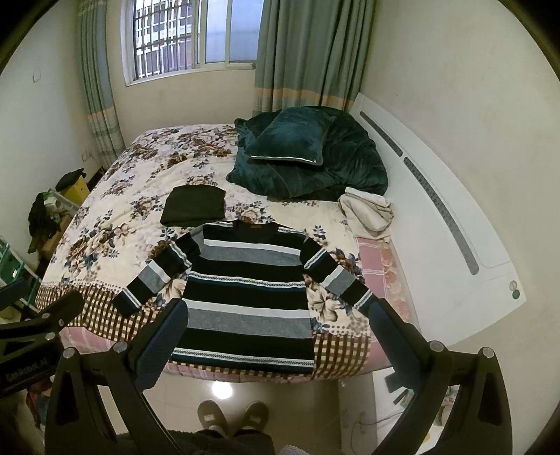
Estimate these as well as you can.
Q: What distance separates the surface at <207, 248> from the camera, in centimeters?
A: Looks like 78.0 cm.
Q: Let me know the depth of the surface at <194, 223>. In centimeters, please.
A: Maybe 83.7 cm.
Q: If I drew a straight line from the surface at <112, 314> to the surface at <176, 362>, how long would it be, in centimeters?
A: The distance is about 28.8 cm.
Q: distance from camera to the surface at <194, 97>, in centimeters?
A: 141.8 cm, roughly.
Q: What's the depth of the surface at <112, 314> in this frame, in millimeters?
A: The depth is 543 mm.
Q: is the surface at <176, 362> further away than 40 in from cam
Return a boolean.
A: False
